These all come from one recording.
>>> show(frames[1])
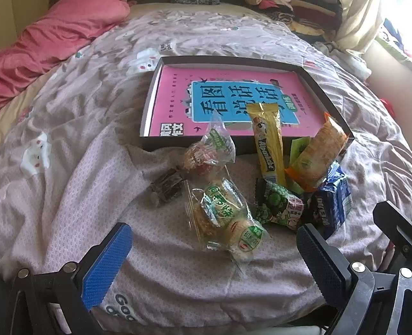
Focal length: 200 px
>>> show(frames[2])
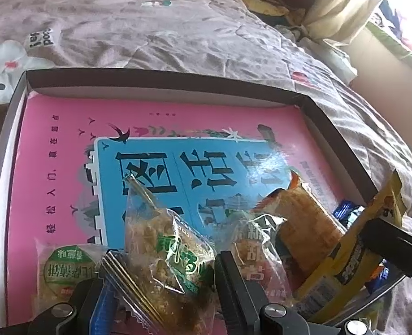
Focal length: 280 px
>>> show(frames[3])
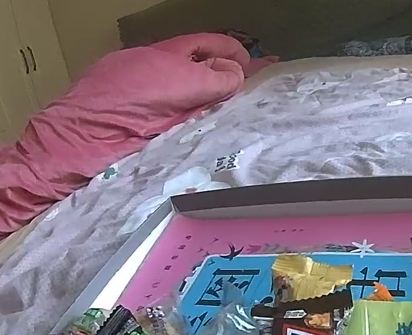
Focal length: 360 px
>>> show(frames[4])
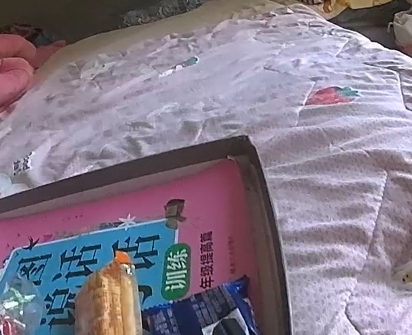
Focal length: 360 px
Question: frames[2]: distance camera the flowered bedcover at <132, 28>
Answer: Around 400 millimetres.

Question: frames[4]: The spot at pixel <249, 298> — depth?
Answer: Depth: 207 millimetres.

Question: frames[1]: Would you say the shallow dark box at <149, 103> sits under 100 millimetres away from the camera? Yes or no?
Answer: no

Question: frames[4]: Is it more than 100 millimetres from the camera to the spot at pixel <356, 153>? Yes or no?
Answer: yes

